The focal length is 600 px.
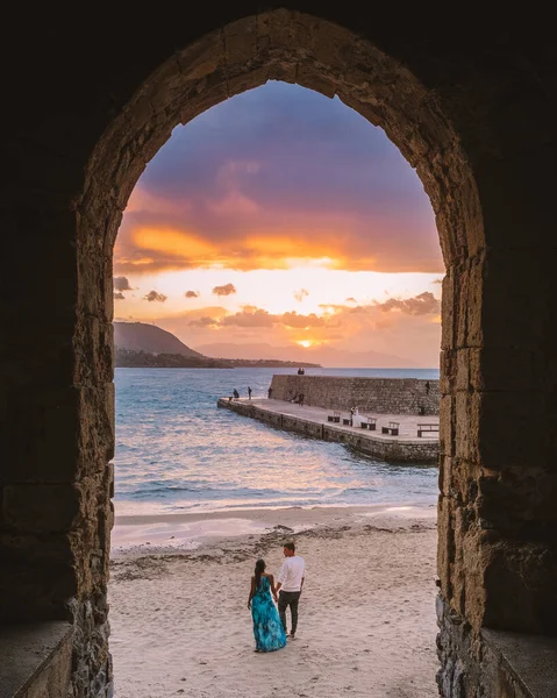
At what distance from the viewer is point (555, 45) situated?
350 cm

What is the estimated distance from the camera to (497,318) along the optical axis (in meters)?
3.52

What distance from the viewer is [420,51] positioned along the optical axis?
3.49 metres

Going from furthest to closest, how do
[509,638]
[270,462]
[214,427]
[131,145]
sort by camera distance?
[214,427], [270,462], [131,145], [509,638]

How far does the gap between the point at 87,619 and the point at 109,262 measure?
2.35 meters

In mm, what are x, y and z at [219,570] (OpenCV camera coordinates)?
(-1129, 4216, 11453)

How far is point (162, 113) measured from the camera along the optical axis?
4074 mm

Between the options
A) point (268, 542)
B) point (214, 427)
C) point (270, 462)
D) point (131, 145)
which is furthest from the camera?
point (214, 427)

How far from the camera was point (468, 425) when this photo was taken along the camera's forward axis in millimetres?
3715

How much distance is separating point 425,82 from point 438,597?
11.2ft

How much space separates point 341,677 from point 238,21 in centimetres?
644

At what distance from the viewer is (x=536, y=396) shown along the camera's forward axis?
3486 millimetres

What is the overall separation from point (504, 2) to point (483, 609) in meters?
3.51

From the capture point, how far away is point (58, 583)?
3.45 meters

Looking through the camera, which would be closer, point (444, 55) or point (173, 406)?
point (444, 55)

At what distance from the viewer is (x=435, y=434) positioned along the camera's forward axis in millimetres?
30188

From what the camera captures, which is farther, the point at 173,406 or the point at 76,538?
the point at 173,406

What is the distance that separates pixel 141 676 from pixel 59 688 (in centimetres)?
405

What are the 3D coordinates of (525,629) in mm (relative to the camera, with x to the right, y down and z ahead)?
(1398, 1593, 3414)

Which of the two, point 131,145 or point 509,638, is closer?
point 509,638

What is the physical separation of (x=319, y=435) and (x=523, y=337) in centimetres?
3186

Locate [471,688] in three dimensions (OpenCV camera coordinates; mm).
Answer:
(1164, 2044, 3629)

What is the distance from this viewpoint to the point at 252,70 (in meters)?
4.21
